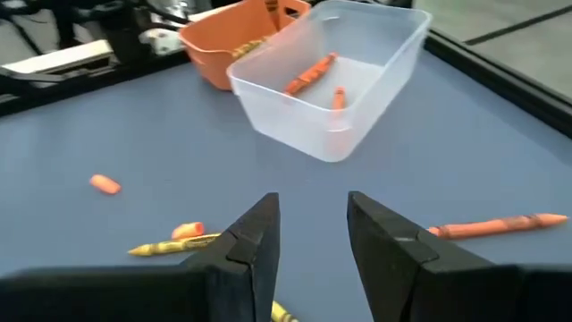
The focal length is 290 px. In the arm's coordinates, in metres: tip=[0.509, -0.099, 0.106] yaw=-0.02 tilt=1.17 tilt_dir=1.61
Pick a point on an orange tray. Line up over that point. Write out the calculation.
Orange tray: pixel (234, 37)
Going straight down, the gripper lands at: (324, 309)
Gap right in the image ~ -0.094 m
Gap up in the image ~ 0.350 m
Image right, in the arm's axes = (cos(yaw), sin(yaw)) = (cos(-0.02), sin(-0.02)) = (1.000, -0.020)
Image up, in the arm's axes = (-sin(yaw), cos(yaw)) = (0.020, 1.000)
Move = gap right * image right + gap up * image up = -0.094 * (1.000, -0.020) + 0.350 * (0.020, 1.000) = (-0.087, 0.352) m
Goal = tip + move = (0.509, -0.099) + (-0.087, 0.352) = (0.422, 0.253) m
Distance to move = sqrt((-0.087)**2 + 0.352**2) = 0.363 m
Lined up already (within 0.02 m)? 0.363 >= 0.02, so no
